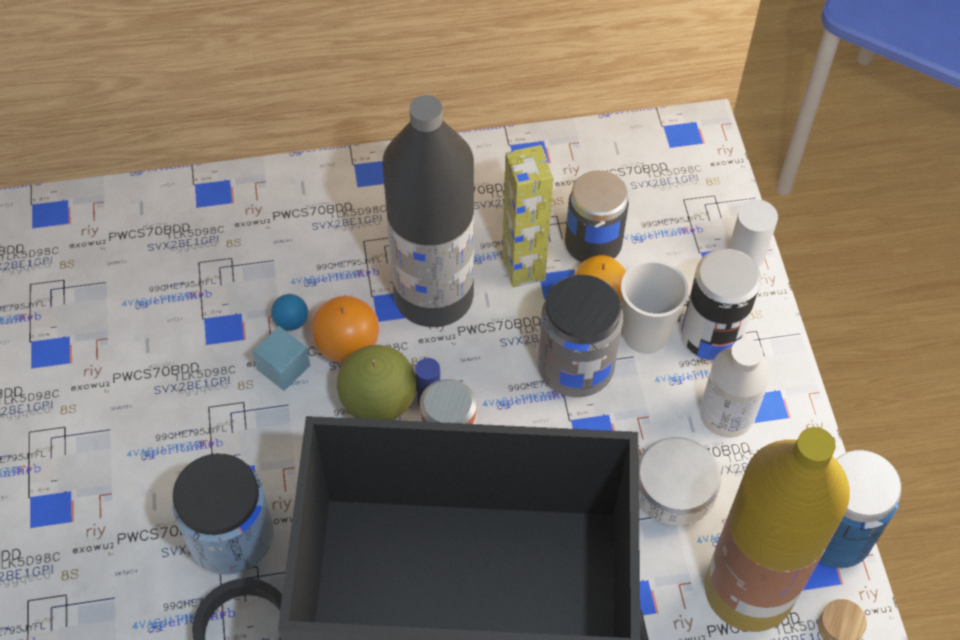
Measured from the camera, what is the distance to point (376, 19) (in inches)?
58.15

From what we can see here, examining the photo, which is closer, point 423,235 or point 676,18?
point 423,235

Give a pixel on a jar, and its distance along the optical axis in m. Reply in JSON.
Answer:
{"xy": [864, 508], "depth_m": 1.270}

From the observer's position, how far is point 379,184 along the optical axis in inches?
63.58

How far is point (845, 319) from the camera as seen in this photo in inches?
97.77

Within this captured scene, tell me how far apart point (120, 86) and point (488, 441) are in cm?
58.0

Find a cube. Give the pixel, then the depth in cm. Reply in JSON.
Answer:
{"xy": [281, 358], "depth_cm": 144.6}

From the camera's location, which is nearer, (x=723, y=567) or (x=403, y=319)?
(x=723, y=567)

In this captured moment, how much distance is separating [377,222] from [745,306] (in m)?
0.43

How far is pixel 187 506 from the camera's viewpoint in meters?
1.29

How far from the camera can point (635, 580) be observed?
1184 mm

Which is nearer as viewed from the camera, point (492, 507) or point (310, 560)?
point (310, 560)

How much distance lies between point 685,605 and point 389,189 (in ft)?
1.61

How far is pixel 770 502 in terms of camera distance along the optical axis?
1.14m

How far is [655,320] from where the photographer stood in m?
1.42

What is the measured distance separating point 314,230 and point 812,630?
0.69 metres

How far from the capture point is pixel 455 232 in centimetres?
137.7

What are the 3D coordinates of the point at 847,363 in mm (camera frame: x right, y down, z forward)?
(639, 76, 2436)

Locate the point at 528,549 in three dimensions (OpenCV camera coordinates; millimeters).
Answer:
(48, 225, 1376)
